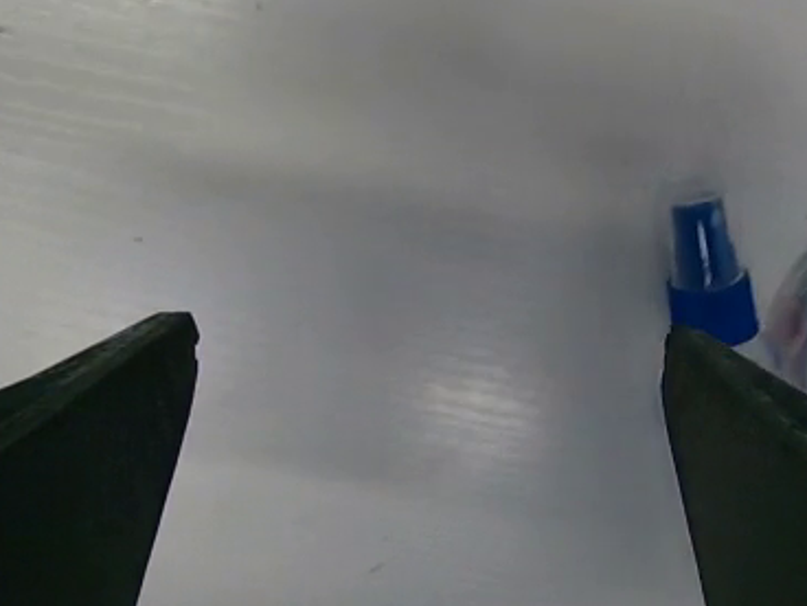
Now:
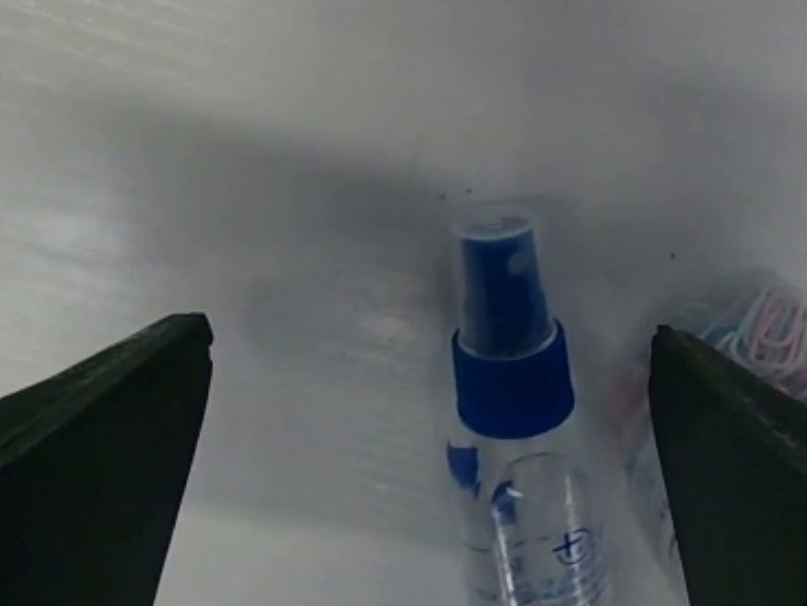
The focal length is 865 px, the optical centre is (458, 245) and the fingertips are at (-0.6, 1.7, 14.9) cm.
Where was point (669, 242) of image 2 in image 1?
[804, 207]
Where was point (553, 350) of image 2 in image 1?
[741, 285]
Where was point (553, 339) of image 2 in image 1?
[741, 277]
